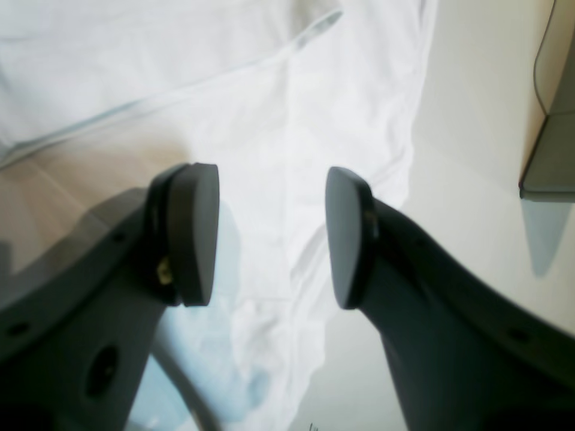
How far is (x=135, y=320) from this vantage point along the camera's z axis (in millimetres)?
78

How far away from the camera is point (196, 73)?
0.521ft

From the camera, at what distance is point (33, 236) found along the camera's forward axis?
0.410 ft

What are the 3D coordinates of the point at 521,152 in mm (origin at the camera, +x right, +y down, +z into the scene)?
(251, -67, 367)

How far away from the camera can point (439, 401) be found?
6.7 centimetres

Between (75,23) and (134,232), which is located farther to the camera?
(75,23)

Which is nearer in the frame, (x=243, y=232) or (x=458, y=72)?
(x=243, y=232)

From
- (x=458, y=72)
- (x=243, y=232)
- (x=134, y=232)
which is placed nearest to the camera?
(x=134, y=232)

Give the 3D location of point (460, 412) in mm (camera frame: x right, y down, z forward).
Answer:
(32, 36, 62)

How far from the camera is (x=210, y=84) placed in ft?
0.54

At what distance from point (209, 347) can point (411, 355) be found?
0.12m

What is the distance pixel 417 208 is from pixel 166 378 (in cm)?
21.5

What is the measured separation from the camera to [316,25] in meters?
0.20

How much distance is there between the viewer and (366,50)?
22.3cm

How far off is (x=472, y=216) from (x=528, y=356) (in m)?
0.30

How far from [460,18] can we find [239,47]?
0.22 m

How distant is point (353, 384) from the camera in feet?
0.80

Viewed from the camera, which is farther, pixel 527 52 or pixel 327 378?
pixel 527 52

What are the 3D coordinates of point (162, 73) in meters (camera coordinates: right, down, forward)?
(-0.059, -0.066, 0.149)

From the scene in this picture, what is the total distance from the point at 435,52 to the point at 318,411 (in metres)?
0.28

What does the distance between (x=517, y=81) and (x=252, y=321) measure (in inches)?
14.21

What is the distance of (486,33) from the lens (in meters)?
0.31

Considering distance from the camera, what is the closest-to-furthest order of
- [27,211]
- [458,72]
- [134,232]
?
1. [134,232]
2. [27,211]
3. [458,72]
